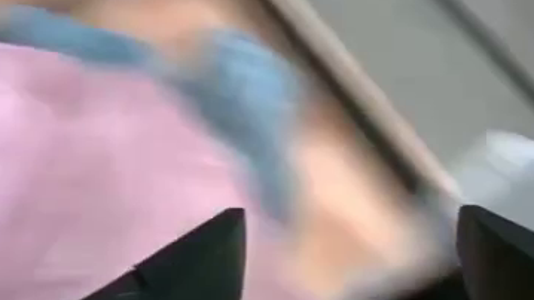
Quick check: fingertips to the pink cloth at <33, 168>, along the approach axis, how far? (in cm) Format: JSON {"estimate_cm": 13.8}
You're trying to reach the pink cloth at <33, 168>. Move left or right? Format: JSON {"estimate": "left"}
